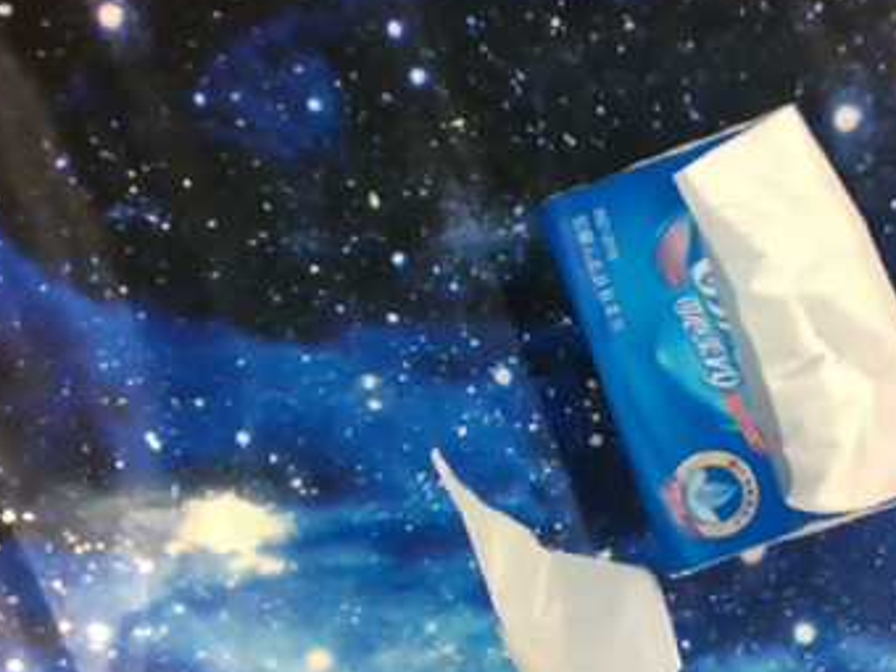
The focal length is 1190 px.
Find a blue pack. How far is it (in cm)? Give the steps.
Location: (617, 225)
Edge pixels: (638, 167), (756, 547)
Apparent size = sqrt((756 - 638)^2 + (547 - 167)^2) = 398 px
Physical size ≈ 13.5 cm
Depth = focal length * physical size / apparent size = 1190 * 13.5 / 398 = 40.4 cm
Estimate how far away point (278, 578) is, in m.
0.461
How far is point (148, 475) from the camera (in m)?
0.454
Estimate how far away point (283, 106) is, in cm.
43.3
